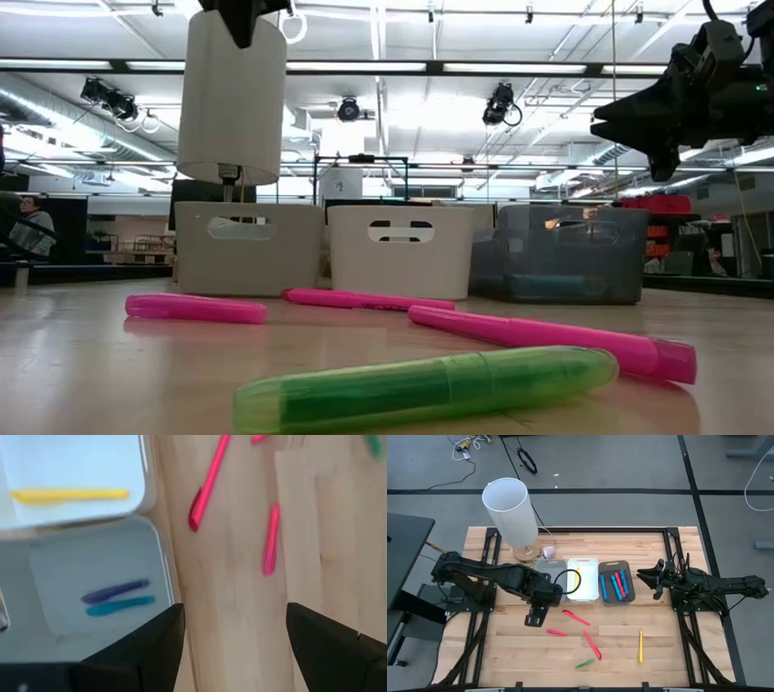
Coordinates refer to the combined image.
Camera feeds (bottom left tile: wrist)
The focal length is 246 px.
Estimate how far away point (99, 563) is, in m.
0.310
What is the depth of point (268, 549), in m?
0.304
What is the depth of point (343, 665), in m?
0.067
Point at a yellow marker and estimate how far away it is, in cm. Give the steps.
Position in the image: (69, 493)
Endpoints: (11, 496), (128, 496)
Size in pixels = 128 − 11 = 117 px
Actual size ≈ 14.2 cm
Depth = focal length × actual size / size in pixels = 246 × 14.2 / 117 = 29.9 cm
